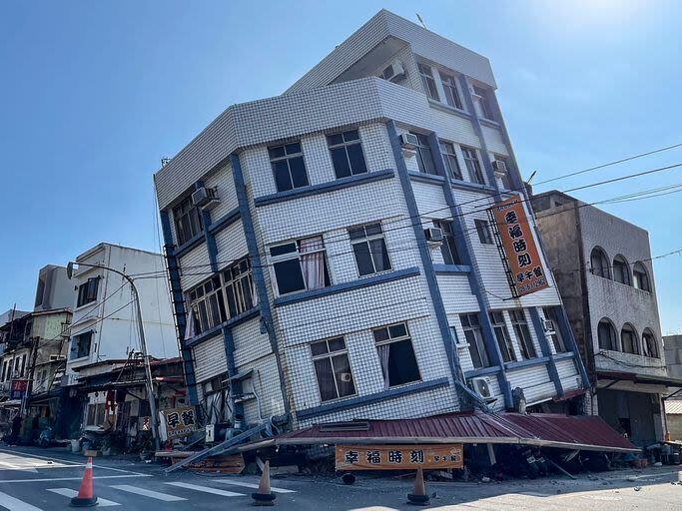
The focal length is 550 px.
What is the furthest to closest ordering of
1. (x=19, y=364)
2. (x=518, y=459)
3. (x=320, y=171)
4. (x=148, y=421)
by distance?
(x=19, y=364) → (x=148, y=421) → (x=320, y=171) → (x=518, y=459)

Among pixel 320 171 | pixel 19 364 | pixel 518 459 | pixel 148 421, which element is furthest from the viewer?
pixel 19 364

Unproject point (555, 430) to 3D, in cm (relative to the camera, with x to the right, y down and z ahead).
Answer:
(573, 468, 1459)

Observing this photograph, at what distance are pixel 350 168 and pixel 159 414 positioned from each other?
11.6 metres

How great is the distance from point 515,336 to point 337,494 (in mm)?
9296

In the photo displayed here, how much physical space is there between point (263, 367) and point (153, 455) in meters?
7.65

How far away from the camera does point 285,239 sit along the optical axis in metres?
16.2

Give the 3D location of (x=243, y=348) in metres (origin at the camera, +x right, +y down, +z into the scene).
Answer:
(-3.06, 2.92, 17.29)

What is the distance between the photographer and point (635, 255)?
25437 millimetres

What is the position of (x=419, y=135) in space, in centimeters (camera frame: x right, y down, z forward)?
(267, -406, 1853)

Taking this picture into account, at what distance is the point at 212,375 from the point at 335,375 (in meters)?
5.47

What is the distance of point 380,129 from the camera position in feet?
56.1

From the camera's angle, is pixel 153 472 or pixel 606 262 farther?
pixel 606 262

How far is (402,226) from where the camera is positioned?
16205 mm

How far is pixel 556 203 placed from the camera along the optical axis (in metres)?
23.0

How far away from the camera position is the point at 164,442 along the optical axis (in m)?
19.0

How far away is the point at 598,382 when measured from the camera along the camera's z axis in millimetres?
20011

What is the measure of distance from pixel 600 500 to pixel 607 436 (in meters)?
7.36

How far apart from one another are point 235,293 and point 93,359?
1871 cm

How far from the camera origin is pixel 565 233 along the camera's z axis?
72.7ft

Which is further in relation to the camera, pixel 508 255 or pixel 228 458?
pixel 508 255

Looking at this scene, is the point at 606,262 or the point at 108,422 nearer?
the point at 606,262

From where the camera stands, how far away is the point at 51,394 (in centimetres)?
3375
